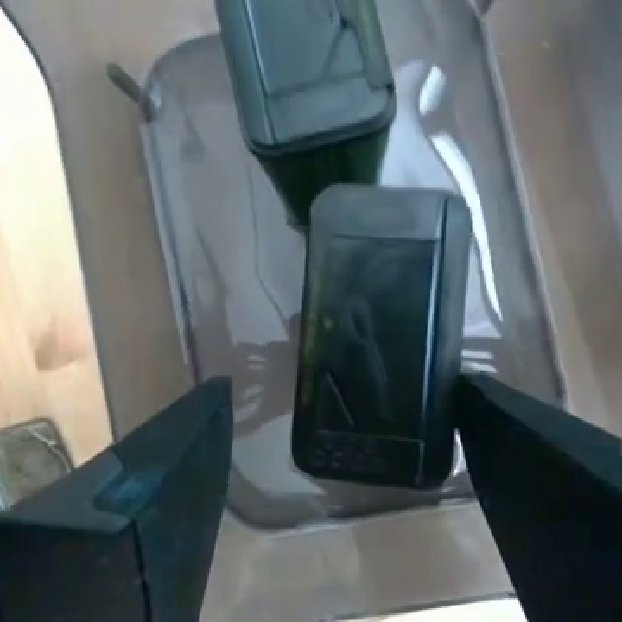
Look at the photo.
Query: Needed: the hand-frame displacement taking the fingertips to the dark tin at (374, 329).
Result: 0.005 meters right / 0.019 meters up / 0.006 meters back
